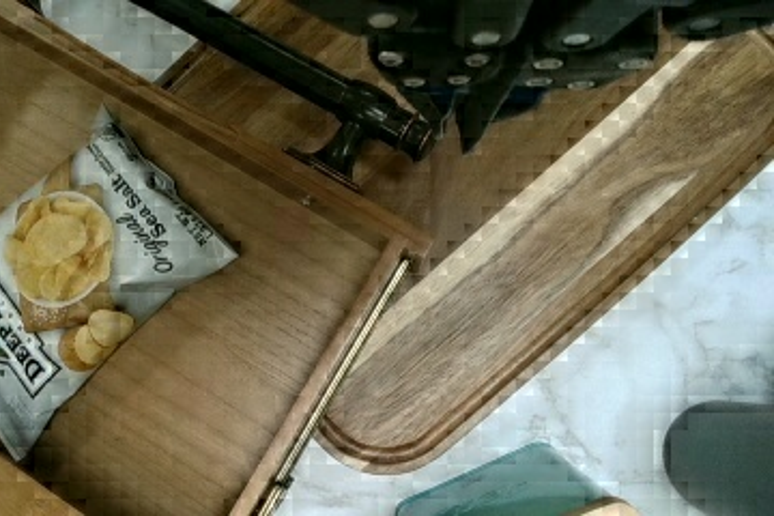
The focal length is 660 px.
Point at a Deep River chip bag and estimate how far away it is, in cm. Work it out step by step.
Location: (41, 295)
Endpoints: (0, 218), (116, 344)
Size in pixels = √((116 - 0)² + (344 - 218)²) = 171 px
True size ≈ 10.8 cm
Distance from the camera = focal length · true size / size in pixels = 660 · 10.8 / 171 = 41.7 cm
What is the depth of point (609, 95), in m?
0.432
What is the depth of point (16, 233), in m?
0.409
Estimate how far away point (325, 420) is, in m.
0.435
